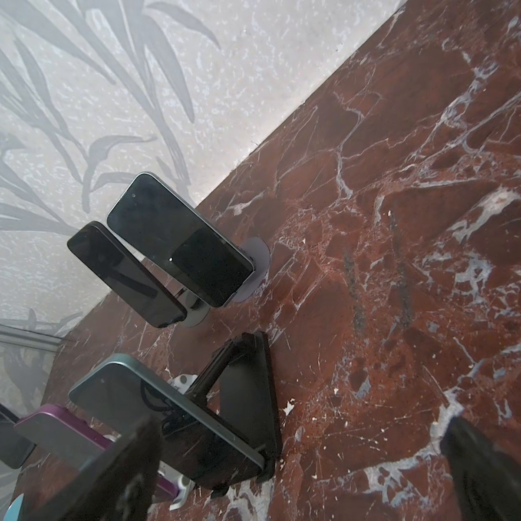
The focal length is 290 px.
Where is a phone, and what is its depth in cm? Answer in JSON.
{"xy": [151, 215], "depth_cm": 29.7}
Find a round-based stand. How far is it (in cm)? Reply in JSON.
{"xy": [255, 243], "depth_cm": 39.9}
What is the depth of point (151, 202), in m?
0.292
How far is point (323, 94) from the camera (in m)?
0.440
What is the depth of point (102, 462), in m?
0.073
